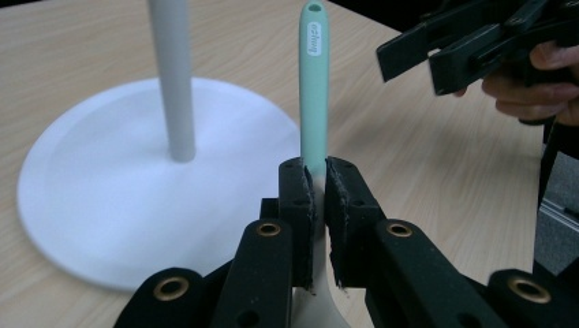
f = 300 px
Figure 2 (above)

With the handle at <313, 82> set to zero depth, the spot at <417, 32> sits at 10.9cm.
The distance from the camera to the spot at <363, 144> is 29.8cm.
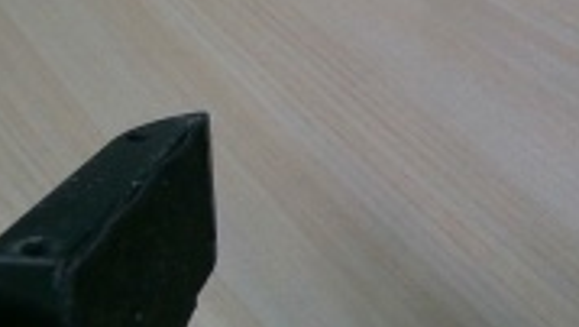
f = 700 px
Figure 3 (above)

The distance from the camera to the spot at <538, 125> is 15.0cm.
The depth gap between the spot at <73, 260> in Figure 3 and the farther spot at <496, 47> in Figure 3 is 9.3cm.
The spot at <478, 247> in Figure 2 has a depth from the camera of 23.6cm.
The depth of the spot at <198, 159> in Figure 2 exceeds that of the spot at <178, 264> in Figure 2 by 5.7cm.
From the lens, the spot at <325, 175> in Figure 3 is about 16.1cm away.
